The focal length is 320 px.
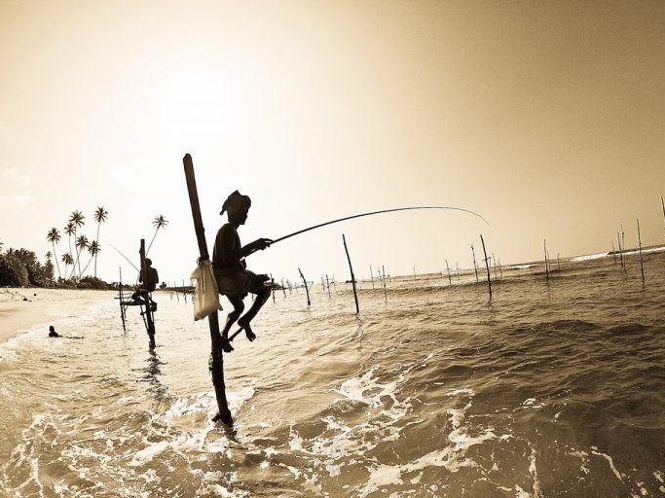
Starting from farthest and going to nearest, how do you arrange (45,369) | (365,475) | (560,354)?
(45,369), (560,354), (365,475)

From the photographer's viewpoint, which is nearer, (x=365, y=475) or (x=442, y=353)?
(x=365, y=475)

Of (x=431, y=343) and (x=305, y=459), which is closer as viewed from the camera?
(x=305, y=459)

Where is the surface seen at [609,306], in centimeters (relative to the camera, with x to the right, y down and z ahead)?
(1276, 271, 1445)

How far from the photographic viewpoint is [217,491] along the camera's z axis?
365cm

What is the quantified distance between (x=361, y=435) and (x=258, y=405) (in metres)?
2.57

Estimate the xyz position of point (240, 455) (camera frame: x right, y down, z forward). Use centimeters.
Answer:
(-129, 293, 448)

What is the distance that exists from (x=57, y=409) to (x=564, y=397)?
9577 millimetres

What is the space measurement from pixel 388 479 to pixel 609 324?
11044mm

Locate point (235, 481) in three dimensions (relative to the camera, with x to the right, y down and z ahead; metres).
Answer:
(-1.18, 2.83, 3.83)

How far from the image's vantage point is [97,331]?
64.6ft

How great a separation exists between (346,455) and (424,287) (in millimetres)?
49794

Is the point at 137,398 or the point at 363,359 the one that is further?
the point at 363,359

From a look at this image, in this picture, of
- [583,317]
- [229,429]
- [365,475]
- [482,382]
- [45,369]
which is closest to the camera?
[365,475]

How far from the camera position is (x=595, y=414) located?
15.3 feet

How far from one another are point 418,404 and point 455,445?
1518mm

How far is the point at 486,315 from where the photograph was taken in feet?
52.3

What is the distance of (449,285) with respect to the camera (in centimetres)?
5044

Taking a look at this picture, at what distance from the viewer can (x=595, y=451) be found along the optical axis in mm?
3823

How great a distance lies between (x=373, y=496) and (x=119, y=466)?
135 inches

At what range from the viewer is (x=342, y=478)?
383 centimetres

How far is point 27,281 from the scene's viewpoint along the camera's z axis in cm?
5178

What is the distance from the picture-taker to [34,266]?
58.7m
